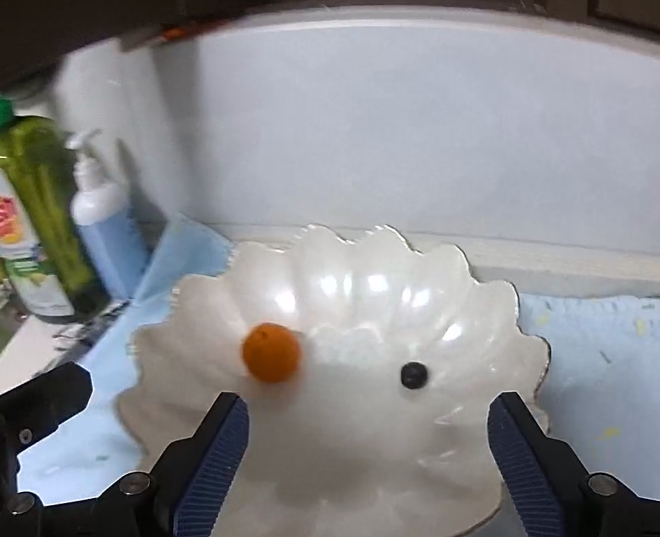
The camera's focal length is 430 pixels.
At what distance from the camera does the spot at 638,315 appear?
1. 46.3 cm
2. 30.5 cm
2
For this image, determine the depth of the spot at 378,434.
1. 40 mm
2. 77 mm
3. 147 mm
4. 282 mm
4
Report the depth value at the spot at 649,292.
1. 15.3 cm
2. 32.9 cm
2
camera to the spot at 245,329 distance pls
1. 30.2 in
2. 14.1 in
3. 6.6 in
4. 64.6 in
2
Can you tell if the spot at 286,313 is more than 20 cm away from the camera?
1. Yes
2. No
1
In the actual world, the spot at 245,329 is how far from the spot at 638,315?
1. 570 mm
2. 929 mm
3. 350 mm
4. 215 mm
3
